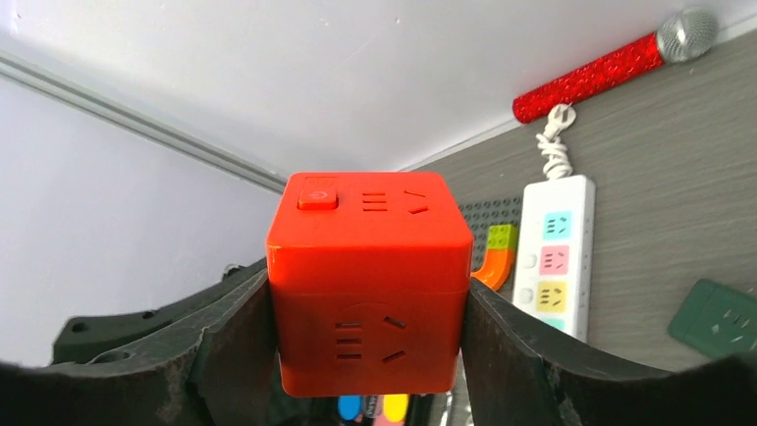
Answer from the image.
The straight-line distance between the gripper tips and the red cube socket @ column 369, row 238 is 3 cm.
